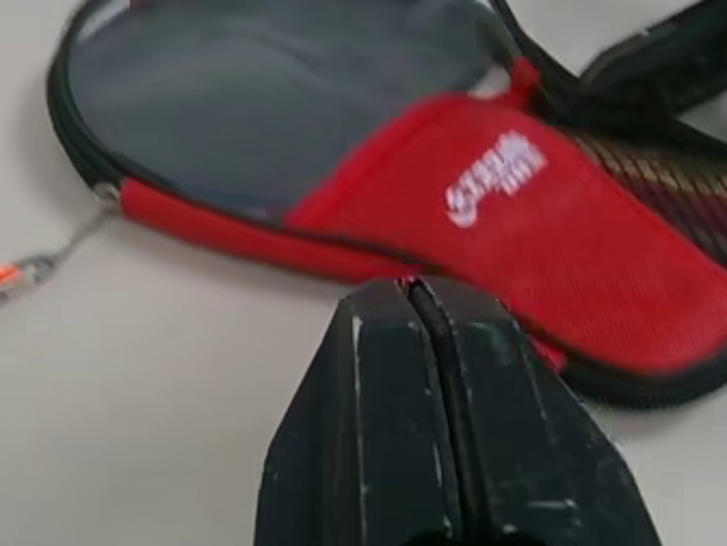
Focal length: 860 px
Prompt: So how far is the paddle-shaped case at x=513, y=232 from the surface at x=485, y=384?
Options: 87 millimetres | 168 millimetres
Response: 168 millimetres

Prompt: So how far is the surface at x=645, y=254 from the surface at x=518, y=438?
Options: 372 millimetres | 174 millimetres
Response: 174 millimetres

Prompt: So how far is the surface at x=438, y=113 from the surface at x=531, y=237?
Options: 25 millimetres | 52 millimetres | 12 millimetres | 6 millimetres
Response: 52 millimetres

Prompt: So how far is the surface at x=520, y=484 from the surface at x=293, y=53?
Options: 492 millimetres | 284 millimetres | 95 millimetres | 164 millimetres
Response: 284 millimetres

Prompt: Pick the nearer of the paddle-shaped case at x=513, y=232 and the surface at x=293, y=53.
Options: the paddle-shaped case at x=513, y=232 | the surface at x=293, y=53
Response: the paddle-shaped case at x=513, y=232

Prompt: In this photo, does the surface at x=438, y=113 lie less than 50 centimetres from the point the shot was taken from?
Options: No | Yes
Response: Yes

